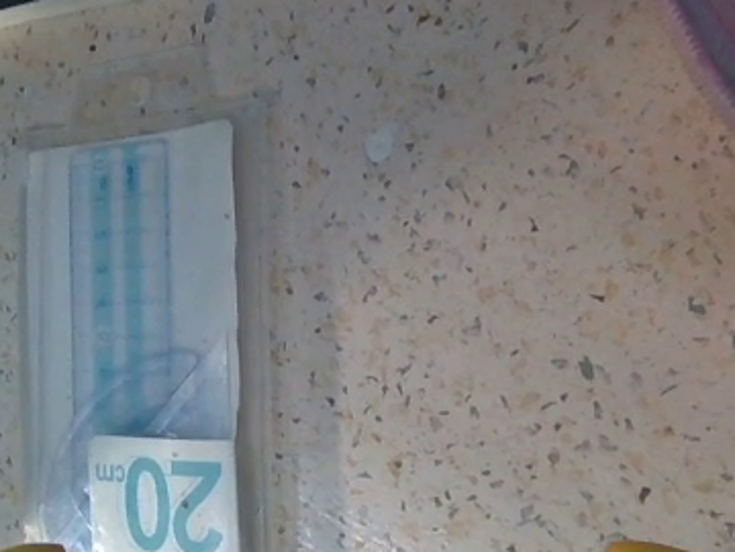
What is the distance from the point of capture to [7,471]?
0.244 meters

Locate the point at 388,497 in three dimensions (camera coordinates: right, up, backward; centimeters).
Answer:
(0.5, -5.5, -19.7)

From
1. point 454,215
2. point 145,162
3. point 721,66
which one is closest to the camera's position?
point 721,66

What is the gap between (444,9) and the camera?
0.194 m

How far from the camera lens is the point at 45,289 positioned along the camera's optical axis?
0.766 ft

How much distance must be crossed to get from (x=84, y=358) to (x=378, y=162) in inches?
4.05

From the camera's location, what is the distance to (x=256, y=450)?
0.685 feet

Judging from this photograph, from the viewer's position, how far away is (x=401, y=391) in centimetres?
19.7

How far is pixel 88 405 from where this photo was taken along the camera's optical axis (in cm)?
22.5

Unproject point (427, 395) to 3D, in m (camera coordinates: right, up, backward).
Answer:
(0.014, -0.029, -0.194)

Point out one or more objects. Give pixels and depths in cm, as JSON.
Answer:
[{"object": "packaged ruler", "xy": [152, 467], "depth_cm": 21.2}]

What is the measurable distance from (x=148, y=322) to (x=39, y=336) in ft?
0.131

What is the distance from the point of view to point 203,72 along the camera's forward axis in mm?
219

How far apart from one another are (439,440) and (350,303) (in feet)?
0.132

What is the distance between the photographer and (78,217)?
0.230 m

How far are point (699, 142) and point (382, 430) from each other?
0.097m

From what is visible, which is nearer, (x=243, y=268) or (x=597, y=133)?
(x=597, y=133)

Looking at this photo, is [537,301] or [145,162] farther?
[145,162]
